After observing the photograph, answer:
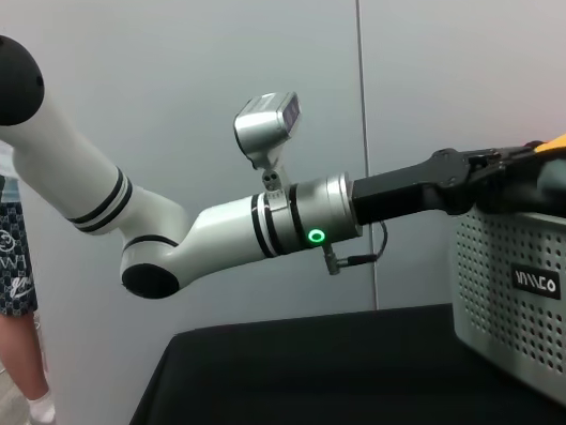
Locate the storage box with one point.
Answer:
[537, 284]

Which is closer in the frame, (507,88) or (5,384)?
(507,88)

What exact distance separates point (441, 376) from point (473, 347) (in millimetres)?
48

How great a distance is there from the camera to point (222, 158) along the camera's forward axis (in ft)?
2.464

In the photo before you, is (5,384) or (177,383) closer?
(177,383)

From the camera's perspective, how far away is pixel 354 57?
73.9cm

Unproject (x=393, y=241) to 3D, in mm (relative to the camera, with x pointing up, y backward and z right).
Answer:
(-35, -786, 134)

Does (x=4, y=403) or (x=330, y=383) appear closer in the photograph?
(x=330, y=383)

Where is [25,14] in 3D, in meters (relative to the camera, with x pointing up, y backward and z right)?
(0.215, -0.708, -0.280)

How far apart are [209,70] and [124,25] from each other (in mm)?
103

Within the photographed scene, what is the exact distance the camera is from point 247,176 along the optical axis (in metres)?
0.758

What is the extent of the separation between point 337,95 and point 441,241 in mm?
218

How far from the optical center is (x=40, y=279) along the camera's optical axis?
0.750m

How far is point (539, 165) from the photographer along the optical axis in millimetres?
496

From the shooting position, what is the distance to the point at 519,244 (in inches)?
21.12

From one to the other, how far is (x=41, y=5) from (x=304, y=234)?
1.333 feet

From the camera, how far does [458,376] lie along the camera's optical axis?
62.7 cm

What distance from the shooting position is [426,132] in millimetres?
765
